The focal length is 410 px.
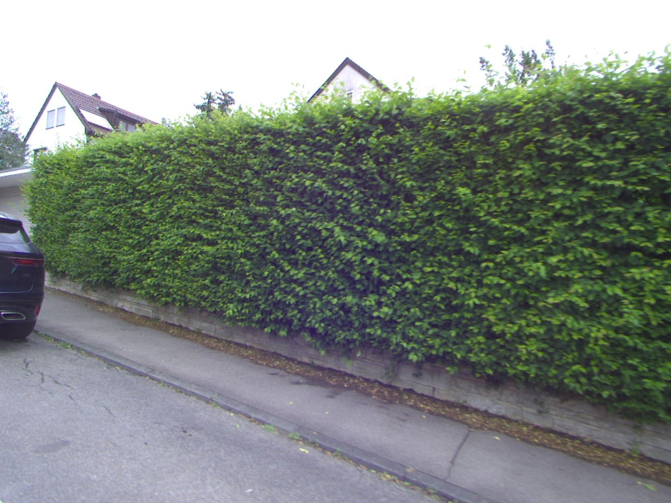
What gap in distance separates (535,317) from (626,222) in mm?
1107

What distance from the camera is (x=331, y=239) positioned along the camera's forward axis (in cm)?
505

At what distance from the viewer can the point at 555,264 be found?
12.7 ft

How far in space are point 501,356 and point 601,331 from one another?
2.87 ft

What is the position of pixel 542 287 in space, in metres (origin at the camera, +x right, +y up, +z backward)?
(1.96, -0.34, -4.04)

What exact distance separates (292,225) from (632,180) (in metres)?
3.41

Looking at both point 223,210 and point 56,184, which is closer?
point 223,210

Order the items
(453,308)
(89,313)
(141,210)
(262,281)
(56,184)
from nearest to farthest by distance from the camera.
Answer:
1. (453,308)
2. (262,281)
3. (141,210)
4. (89,313)
5. (56,184)

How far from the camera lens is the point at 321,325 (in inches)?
199

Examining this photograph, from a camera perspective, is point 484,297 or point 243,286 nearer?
point 484,297

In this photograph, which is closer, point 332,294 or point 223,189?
point 332,294

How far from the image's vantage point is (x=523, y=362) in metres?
4.08

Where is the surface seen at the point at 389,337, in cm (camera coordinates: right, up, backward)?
(60, -93, -464)

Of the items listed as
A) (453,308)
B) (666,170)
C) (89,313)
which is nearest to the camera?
(666,170)

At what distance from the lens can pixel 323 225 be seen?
16.4 ft

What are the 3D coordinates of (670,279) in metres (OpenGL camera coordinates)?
(2.80, -0.23, -3.60)

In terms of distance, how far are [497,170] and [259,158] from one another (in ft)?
9.65

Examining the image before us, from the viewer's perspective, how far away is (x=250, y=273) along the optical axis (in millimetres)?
5546

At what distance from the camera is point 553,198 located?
4.02 meters

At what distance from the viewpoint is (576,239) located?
394 cm

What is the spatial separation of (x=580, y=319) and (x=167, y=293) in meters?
5.64

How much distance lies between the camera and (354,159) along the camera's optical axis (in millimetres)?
4947

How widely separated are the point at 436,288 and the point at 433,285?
0.30ft
